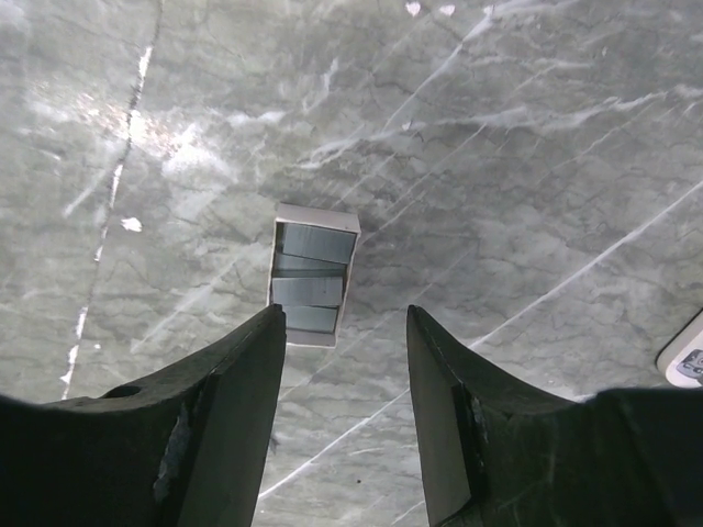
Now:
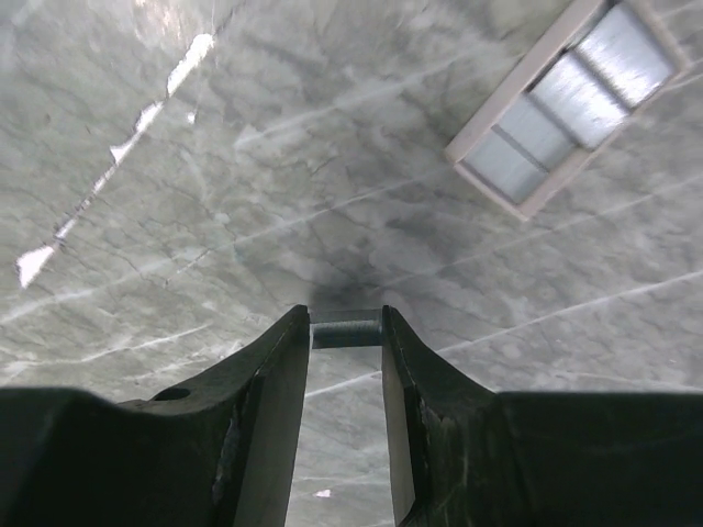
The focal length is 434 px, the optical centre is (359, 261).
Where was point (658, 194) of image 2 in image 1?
[436, 281]
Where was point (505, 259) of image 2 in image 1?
[353, 357]
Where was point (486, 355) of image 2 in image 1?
[388, 423]
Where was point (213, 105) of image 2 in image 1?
[107, 335]
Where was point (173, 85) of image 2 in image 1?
[78, 333]
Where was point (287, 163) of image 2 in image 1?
[167, 350]
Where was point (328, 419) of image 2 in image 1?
[300, 502]
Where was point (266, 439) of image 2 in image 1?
on the gripper
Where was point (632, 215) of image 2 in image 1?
[427, 300]
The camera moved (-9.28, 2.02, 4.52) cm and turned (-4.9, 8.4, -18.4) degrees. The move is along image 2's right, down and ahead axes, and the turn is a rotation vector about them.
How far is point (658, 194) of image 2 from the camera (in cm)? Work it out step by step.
Same point in image 1: (436, 281)
Lens distortion: small
With the camera's turn undone = (436, 281) rotated by (4.9, -8.4, 18.4) degrees = (368, 257)
Shift in x = 368 - 658 = -290 px
Pixels from centre = 368 - 359 = 9 px
Depth = (focal length * move right - pixels from centre * move ahead) / shift = (434 * (-9.28) - 9 * 4.52) / (-290) = (-4027.52 - 40.68) / (-290) = -4068.2 / (-290) = 14.0 cm
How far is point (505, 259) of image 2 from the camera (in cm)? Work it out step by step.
Same point in image 1: (353, 357)
Lens distortion: small
With the camera's turn undone = (353, 357) rotated by (4.9, -8.4, 18.4) degrees = (266, 304)
Shift in x = 266 - 505 = -239 px
Pixels from centre = 266 - 359 = -93 px
Depth = (focal length * move right - pixels from centre * move ahead) / shift = (434 * (-9.28) - (-93) * 4.52) / (-239) = (-4027.52 - (-420.36)) / (-239) = -3607.16 / (-239) = 15.1 cm
